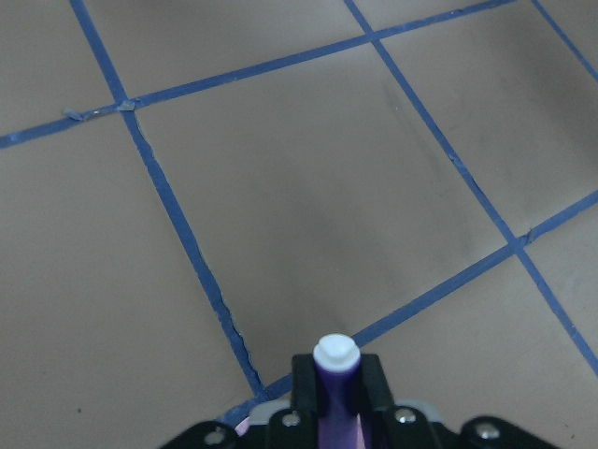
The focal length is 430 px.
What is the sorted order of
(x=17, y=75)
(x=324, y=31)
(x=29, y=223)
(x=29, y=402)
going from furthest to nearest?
(x=324, y=31), (x=17, y=75), (x=29, y=223), (x=29, y=402)

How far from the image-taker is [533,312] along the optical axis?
0.35 m

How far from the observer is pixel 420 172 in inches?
14.86

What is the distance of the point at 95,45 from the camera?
0.35m

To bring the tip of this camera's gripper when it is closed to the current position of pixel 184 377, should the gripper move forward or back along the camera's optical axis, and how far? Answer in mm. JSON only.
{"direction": "forward", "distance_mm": 115}

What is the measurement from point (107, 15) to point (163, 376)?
29.5 cm

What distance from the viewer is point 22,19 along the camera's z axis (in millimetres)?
343

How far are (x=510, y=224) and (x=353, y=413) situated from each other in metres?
0.29

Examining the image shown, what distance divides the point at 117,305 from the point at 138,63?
0.20 metres

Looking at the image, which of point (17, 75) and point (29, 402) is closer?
point (29, 402)

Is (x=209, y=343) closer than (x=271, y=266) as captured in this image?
Yes

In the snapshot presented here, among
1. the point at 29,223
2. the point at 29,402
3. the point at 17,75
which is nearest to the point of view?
the point at 29,402

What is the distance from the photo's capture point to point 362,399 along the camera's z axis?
0.467 ft

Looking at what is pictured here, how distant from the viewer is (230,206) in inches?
12.80

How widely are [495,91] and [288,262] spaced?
0.29 meters

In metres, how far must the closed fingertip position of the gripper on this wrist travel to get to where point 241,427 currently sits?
0.14

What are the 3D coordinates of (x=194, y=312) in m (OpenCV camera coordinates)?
(-0.072, 0.058, 0.291)

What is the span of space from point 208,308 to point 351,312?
0.336 ft

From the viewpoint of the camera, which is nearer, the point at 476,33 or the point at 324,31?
the point at 324,31

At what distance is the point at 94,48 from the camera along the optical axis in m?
0.35

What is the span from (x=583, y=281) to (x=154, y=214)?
0.36 meters

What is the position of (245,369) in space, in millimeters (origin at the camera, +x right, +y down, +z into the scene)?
(-37, 94, 285)

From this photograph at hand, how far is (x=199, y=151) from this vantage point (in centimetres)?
33.6

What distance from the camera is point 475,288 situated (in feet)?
1.14

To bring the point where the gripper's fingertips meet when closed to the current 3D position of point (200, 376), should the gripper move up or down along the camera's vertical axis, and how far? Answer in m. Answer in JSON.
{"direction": "down", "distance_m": 0.039}

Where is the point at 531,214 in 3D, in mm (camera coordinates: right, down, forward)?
(206, -10, 389)

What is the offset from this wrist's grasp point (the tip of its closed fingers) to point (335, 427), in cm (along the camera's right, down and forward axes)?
(0.0, 1.4, -0.6)
